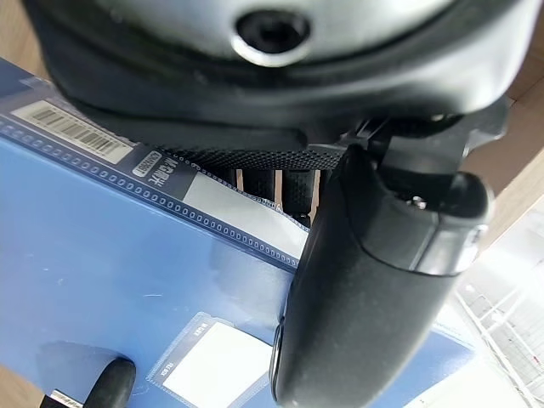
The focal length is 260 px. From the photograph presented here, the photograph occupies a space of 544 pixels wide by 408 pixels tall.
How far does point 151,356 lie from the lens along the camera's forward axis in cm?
13.2

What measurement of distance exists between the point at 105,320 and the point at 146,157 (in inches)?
3.20

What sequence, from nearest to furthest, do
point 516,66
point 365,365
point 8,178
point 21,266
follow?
point 516,66, point 365,365, point 8,178, point 21,266

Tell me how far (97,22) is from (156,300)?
10.3 cm

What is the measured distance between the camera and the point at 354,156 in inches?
2.37

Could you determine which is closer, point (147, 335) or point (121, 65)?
point (121, 65)

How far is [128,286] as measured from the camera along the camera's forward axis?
111mm

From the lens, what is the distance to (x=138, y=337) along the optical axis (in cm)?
12.6

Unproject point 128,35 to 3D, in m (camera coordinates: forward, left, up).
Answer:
(0.042, 0.025, 0.029)

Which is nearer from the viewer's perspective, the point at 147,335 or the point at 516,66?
the point at 516,66

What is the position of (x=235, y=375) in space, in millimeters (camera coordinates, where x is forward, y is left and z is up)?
(134, 25, -84)

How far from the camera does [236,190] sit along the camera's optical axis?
0.383 ft

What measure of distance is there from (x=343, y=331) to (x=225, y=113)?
0.06m

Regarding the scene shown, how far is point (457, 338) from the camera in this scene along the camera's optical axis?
121 millimetres

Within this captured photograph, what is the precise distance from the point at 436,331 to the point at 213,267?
0.344 feet

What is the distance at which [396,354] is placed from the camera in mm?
68

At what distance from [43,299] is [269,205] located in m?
0.12

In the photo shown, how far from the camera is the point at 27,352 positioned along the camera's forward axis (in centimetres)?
14.3

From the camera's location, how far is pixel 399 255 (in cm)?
5.5

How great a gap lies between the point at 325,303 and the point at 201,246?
0.05 m

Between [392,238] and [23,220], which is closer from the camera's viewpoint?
[392,238]

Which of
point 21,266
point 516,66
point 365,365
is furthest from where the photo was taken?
point 21,266

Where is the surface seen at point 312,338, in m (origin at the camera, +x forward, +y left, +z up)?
(0.071, -0.008, -0.034)
